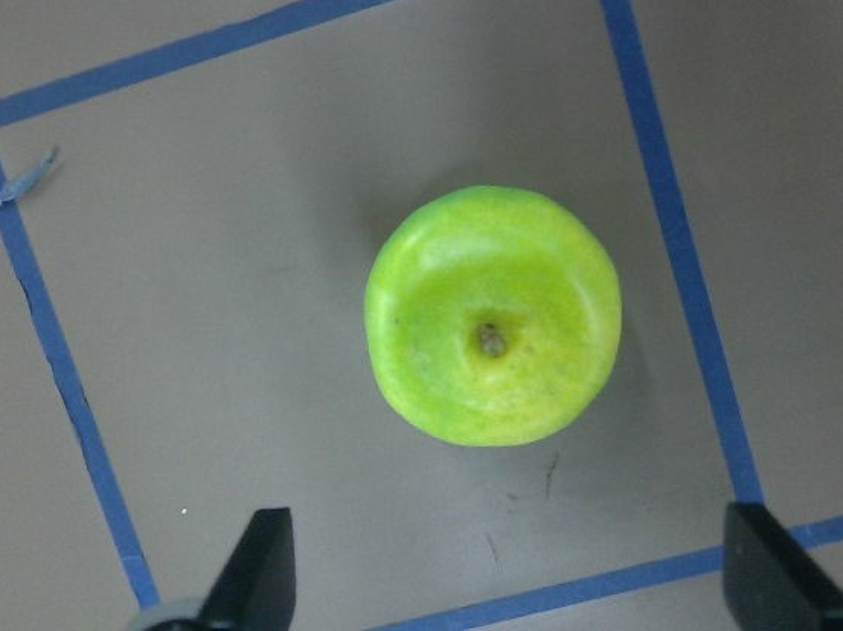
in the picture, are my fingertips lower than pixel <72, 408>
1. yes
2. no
1.
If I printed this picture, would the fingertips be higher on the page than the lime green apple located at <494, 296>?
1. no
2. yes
1.
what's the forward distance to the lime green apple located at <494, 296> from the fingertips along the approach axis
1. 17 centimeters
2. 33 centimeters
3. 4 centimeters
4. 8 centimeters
3.
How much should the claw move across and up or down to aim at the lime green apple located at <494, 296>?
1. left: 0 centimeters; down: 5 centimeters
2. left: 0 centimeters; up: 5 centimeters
2.
